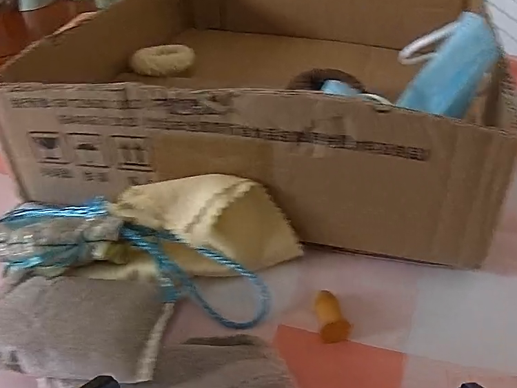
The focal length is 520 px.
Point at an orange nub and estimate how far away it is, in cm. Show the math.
Pixel: (333, 320)
Endpoints: (326, 290), (338, 342)
Size in pixels = sqrt((338 - 326)^2 + (342 - 290)^2) = 53 px
Real size ≈ 2.3 cm
Depth = focal length * real size / size in pixels = 520 * 2.3 / 53 = 22.6 cm
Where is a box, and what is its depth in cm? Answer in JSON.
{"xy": [307, 179], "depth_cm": 21.2}
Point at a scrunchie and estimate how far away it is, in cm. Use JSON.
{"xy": [163, 60], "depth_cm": 32.5}
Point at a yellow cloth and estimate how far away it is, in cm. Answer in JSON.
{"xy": [204, 220], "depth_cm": 21.0}
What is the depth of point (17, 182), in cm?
25.0
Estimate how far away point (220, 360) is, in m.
0.179
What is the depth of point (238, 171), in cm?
21.7
